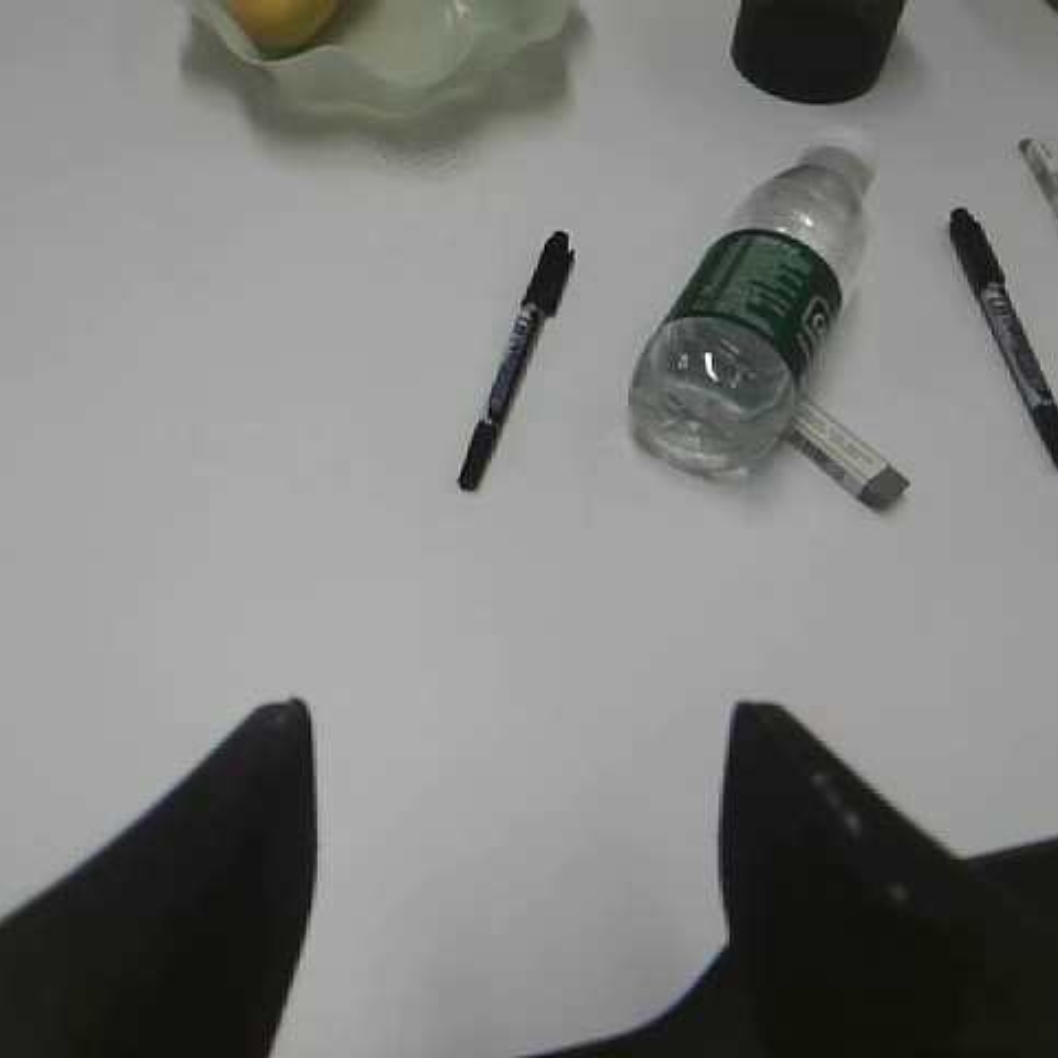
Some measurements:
Prompt: From this photo, how wide is the bottle? Roughly is fine.
Response: 5 cm.

Prompt: Is the pen at pixel (968, 241) nearer to the camera than the bottle, or the other way round?
Response: The bottle.

